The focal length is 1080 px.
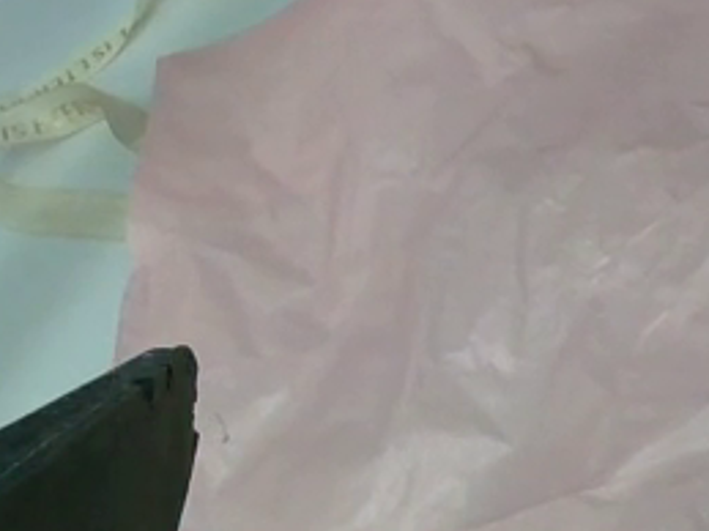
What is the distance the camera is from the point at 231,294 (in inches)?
16.79

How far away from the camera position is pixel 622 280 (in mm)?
348

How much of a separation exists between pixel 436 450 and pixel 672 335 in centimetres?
8.6

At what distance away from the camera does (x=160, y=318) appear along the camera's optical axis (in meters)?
0.433

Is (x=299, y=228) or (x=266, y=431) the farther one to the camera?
(x=299, y=228)

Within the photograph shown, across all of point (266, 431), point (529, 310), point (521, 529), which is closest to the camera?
point (521, 529)

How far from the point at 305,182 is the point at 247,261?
1.58 inches

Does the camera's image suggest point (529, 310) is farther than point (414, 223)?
No

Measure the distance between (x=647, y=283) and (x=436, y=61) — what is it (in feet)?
0.452

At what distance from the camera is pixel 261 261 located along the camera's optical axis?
431 mm

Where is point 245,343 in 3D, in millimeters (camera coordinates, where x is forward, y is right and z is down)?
(413, -40, 29)

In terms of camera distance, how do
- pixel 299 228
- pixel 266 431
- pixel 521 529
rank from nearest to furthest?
1. pixel 521 529
2. pixel 266 431
3. pixel 299 228

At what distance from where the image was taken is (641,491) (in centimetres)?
31.2

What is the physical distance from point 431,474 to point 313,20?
22.5 cm

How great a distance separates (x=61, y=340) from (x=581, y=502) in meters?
0.266

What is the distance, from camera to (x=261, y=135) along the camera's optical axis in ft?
1.546

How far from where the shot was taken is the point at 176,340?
425mm

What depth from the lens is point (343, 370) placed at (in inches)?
15.24

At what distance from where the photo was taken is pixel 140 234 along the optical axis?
0.456m

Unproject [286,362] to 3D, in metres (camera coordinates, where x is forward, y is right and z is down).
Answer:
(0.401, -0.024, 0.036)

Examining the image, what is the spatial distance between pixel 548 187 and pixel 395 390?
0.090 m

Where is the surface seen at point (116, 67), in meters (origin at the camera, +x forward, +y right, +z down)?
(0.581, -0.122, -0.104)
